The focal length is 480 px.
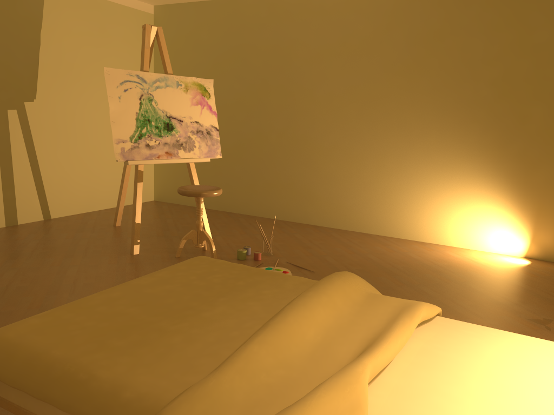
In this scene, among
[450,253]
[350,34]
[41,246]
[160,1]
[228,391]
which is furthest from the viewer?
[160,1]

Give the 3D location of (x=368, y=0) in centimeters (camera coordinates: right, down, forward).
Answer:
(88, -198, 458)

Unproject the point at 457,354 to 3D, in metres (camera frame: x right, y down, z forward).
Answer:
(0.58, 0.47, 1.54)

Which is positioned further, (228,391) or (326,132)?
(326,132)

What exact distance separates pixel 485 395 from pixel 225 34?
489 centimetres

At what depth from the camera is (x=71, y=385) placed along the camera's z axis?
1.25 meters

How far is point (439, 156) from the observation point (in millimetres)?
4469

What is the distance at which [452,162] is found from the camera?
442cm

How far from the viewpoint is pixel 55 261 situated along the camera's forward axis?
355 cm

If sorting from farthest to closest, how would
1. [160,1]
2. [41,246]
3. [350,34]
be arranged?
1. [160,1]
2. [350,34]
3. [41,246]

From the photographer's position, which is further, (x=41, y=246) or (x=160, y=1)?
(x=160, y=1)

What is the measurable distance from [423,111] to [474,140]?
0.53 metres

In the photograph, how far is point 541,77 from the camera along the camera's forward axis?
399 cm

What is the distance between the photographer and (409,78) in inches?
177

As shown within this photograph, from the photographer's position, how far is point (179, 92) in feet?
13.5

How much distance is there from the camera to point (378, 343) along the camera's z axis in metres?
1.38

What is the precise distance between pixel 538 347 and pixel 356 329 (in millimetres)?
620

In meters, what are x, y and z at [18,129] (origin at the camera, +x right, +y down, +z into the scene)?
(-2.43, -0.73, 4.51)

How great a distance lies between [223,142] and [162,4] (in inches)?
72.1

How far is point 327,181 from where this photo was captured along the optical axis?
16.5 ft

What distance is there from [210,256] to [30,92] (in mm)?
2451

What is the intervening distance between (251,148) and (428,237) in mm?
2148

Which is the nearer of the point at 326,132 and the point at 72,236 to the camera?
the point at 72,236
